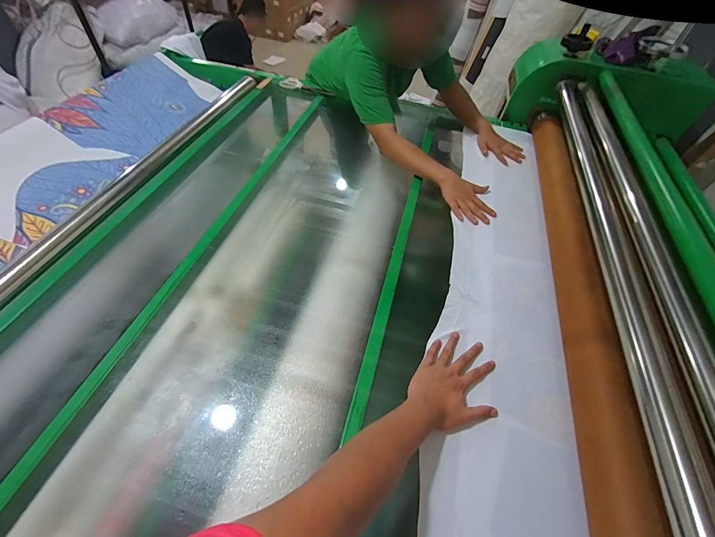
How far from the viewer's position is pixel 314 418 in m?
0.587

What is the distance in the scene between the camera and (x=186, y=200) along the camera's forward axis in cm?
134.3

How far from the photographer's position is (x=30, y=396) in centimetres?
102.2

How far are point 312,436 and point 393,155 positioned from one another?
849 mm

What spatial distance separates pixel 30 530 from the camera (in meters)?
0.635

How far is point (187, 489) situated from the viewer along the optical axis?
496 mm

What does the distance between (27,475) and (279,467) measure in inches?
14.84

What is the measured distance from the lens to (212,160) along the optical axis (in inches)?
54.64

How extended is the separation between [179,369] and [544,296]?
0.949 meters

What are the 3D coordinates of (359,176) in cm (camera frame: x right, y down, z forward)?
(1.1, -40.7, 144.5)

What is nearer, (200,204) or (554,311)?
(554,311)

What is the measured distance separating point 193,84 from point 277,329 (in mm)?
1168

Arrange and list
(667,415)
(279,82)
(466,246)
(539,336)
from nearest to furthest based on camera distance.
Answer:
(667,415), (539,336), (466,246), (279,82)

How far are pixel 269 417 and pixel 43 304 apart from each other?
543 millimetres

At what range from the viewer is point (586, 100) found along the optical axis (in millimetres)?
1049

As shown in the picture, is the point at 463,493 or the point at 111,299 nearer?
the point at 463,493

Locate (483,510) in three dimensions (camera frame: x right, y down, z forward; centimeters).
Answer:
(19.4, 37.4, 50.7)

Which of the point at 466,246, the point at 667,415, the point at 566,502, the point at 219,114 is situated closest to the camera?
the point at 667,415

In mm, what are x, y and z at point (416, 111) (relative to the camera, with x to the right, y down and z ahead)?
(258, -680, 1420)

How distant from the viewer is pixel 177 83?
4.544 ft

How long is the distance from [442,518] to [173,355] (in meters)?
0.749

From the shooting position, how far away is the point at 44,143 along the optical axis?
1.004m

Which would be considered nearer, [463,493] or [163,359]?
[463,493]
